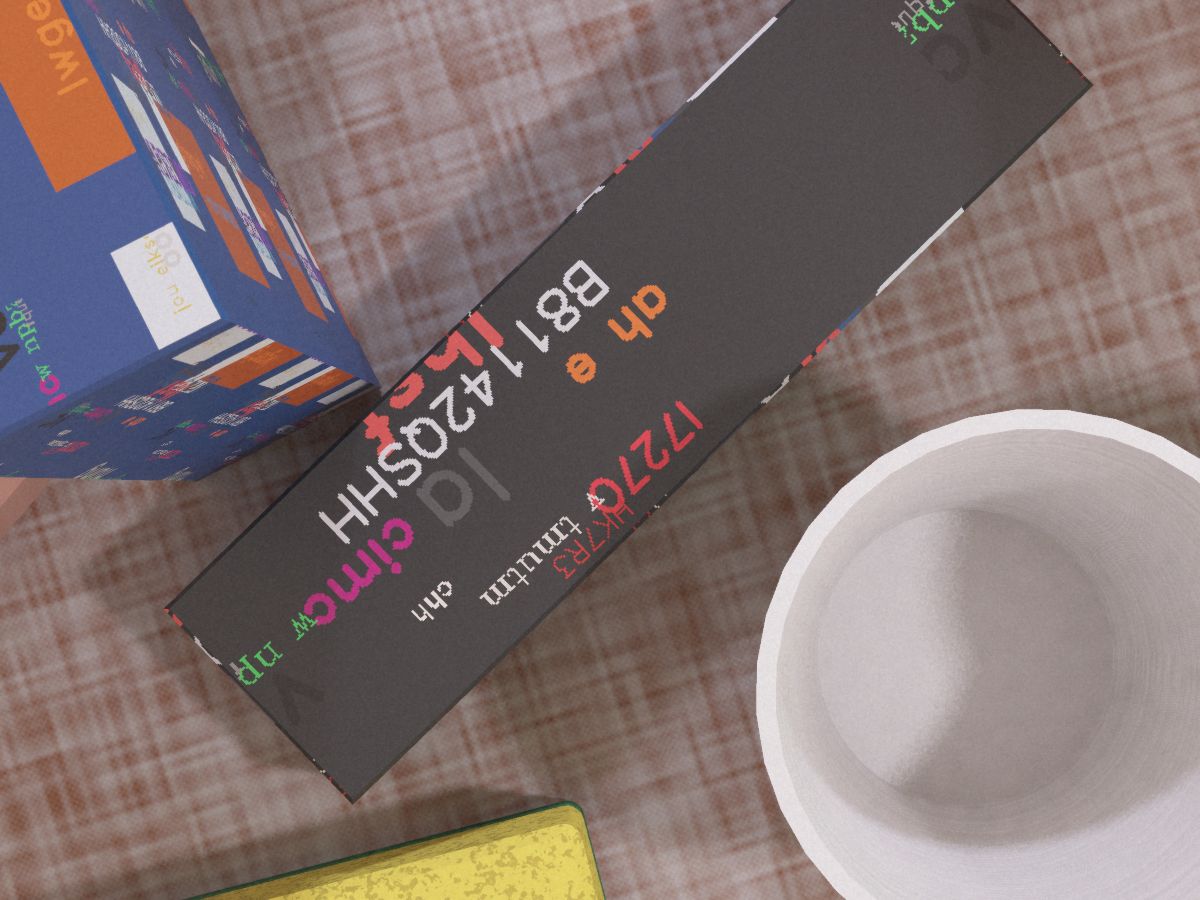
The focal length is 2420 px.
Operator: Give me the depth of the box at pixel (616, 364). Use a full sentence.
Robot: The picture puts the box at pixel (616, 364) at a depth of 16.6 inches.
Operator: Looking at this photo, what's the depth of the cup at pixel (995, 668)? Use a full sentence.
Robot: Seen from the camera, the cup at pixel (995, 668) lies at a depth of 17.8 inches.
Operator: Farther one, the spot at pixel (665, 131) or the spot at pixel (64, 247)? Use a full sentence.
Robot: From the camera's viewpoint, the farther of the spot at pixel (665, 131) and the spot at pixel (64, 247) is the spot at pixel (665, 131).
